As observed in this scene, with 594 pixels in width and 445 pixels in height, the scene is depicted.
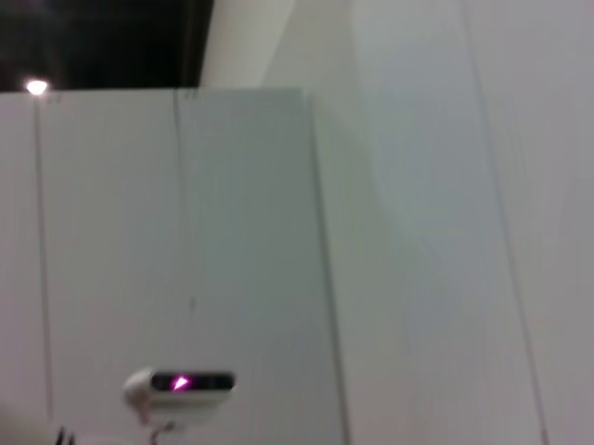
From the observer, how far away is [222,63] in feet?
7.944

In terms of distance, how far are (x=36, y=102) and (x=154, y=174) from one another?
1.152 feet

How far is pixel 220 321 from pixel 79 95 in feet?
2.214

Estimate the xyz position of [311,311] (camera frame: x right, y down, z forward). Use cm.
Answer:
(1.9, 21.2, 136.8)

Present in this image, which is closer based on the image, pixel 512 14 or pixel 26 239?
pixel 512 14

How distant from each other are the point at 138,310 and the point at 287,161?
0.515m

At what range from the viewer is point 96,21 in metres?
4.041

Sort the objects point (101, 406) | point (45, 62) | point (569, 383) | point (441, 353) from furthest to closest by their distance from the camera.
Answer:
point (45, 62)
point (101, 406)
point (441, 353)
point (569, 383)

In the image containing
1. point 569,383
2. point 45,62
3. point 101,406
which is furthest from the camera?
point 45,62

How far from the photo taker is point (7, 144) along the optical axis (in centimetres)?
141.5

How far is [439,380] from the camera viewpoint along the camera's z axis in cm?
91.1

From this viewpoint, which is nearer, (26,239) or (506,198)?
(506,198)

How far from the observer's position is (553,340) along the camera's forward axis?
25.78 inches

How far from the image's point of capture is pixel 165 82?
414.0 centimetres

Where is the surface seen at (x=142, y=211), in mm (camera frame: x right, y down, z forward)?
(-401, -31, 1404)

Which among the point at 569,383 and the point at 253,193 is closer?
the point at 569,383

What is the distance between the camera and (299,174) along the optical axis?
56.30 inches

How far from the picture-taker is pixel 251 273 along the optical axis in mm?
1380

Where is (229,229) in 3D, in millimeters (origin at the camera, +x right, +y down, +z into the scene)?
(-184, 13, 1401)

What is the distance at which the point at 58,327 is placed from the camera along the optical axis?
133.7 centimetres

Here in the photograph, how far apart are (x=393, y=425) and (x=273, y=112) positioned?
0.805 metres

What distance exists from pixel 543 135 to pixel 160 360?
1.013 metres

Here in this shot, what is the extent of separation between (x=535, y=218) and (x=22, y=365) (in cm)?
118.4
